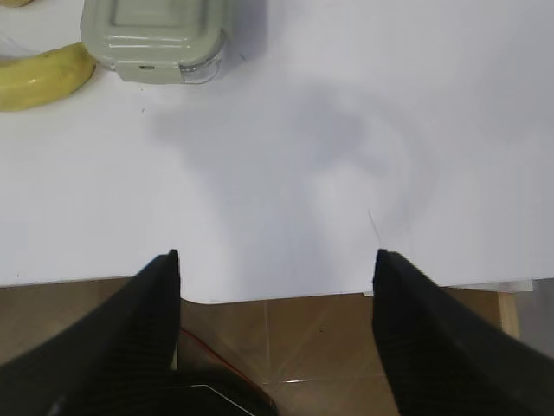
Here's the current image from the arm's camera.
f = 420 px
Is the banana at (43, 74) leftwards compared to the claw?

yes

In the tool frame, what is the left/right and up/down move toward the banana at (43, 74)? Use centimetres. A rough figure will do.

The alignment correction needed for the banana at (43, 74) in the gripper's frame is 17 cm left and 2 cm up.

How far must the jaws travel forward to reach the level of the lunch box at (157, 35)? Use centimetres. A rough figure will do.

Close to 22 cm.

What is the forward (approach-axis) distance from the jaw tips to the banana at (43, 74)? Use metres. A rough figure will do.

Still 0.23 m.

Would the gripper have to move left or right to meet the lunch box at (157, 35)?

My answer: left.

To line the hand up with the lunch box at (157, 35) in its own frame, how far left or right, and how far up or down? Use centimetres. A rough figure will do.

The gripper should go 8 cm left and 5 cm up.

